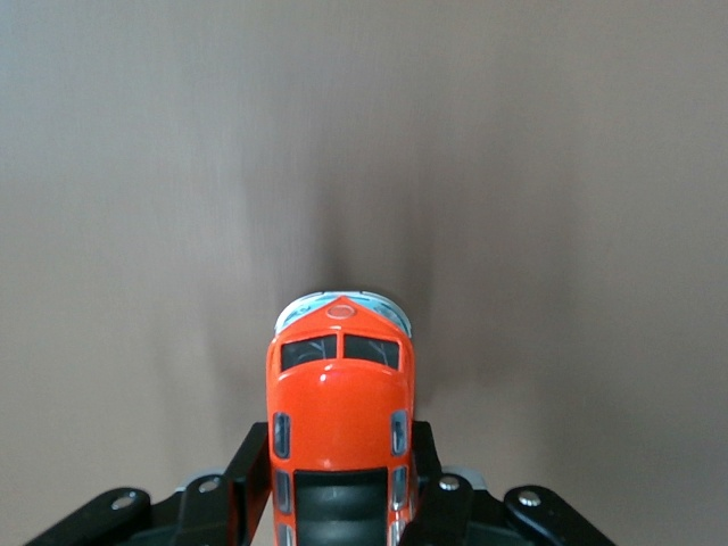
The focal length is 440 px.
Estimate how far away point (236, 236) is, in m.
0.170
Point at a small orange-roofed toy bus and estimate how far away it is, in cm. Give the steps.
Pixel: (339, 370)
Edge pixels: (268, 420), (411, 417)
Size in the image = sqrt((411 - 268)^2 + (420 - 417)^2) = 143 px
Real size ≈ 4.2 cm
Distance = focal length * real size / size in the image = 440 * 4.2 / 143 = 12.9 cm
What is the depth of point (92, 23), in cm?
15.6
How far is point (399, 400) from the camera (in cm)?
12.9
